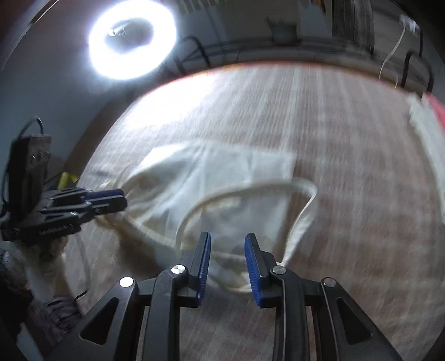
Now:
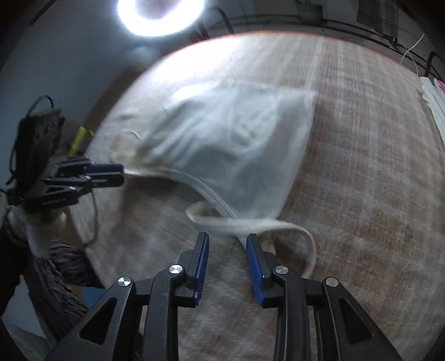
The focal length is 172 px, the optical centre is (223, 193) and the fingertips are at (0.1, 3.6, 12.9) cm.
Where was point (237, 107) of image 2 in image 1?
[208, 180]
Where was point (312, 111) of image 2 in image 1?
[290, 180]
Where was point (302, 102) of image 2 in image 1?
[278, 170]
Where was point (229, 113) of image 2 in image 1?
[201, 187]
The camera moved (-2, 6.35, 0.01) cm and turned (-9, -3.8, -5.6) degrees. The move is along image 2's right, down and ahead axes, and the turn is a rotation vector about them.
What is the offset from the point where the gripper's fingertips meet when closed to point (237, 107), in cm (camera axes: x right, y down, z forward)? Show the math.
Same point in image 1: (208, 180)
Lens distortion: too large to triangulate
Depth by eye: about 17.3 cm
Right of the camera: about 1.5 cm
Down from the camera: about -9.5 cm
From the fingertips = (right, down, depth) - fingertips = (1.5, -9.5, 17.3) - (0.1, 3.6, 12.9) = (1.4, -13.1, 4.4) cm
Would the fingertips close on that exact spot? no
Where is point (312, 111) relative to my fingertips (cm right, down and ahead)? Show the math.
Same point in image 1: (290, 180)
Lens distortion: too large to triangulate
Depth by eye: about 14.6 cm
Right of the camera: about 9.2 cm
Down from the camera: about -8.5 cm
From the fingertips = (right, down, depth) - fingertips = (9.2, -8.5, 14.6) - (0.1, 3.6, 12.9) = (9.1, -12.1, 1.7) cm
Would the fingertips close on that exact spot? no
